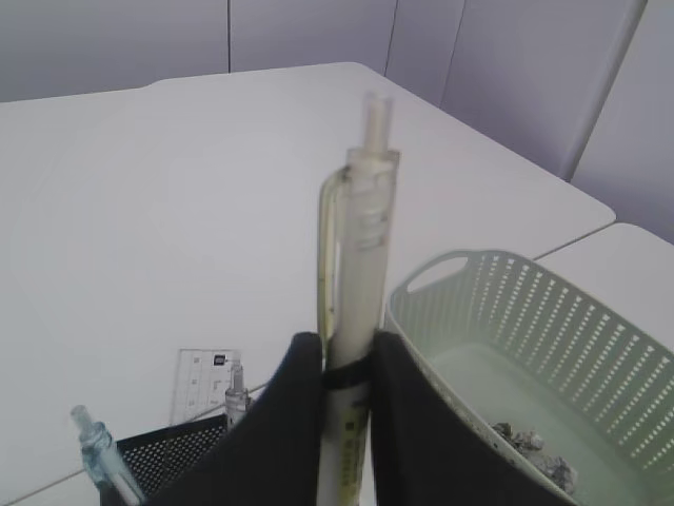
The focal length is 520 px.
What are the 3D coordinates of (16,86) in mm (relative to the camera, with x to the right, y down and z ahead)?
(-475, -220, 773)

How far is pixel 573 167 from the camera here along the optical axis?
0.75 m

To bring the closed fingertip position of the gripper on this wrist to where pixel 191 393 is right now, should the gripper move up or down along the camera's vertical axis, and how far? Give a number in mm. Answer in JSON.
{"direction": "down", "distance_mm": 43}

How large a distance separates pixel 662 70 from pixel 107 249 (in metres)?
0.66

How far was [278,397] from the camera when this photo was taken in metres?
0.09

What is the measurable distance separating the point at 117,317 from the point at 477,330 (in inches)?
11.84

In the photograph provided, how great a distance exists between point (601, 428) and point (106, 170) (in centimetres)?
55.5

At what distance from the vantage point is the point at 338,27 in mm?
1028

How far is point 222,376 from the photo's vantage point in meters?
0.25

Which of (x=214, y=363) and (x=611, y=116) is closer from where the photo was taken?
(x=214, y=363)

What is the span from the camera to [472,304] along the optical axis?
43.3 centimetres

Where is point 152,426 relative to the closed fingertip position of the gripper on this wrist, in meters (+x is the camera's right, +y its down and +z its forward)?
(-0.128, 0.098, 0.235)

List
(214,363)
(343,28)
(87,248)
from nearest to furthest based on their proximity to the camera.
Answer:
(214,363) → (87,248) → (343,28)

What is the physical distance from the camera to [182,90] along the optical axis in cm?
81.5

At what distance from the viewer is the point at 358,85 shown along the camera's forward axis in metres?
0.93

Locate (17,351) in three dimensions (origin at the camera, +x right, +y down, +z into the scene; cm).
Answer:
(-23.8, 8.6, 38.9)

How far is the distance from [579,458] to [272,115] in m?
0.60

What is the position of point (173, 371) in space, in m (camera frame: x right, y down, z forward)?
(-0.124, 0.102, 0.392)

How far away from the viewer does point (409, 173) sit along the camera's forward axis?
693 millimetres

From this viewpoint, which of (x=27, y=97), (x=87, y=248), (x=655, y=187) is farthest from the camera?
(x=27, y=97)

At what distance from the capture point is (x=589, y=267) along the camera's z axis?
571 millimetres

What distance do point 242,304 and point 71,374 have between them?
0.14m

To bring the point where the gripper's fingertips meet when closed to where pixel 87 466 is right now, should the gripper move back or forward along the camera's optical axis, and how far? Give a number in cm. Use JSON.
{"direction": "forward", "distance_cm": 8.9}

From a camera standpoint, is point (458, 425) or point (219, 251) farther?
point (219, 251)

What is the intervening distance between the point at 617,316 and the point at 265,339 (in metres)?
0.27

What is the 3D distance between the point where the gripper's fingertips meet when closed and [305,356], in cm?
2.0

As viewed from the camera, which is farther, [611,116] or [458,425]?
[611,116]
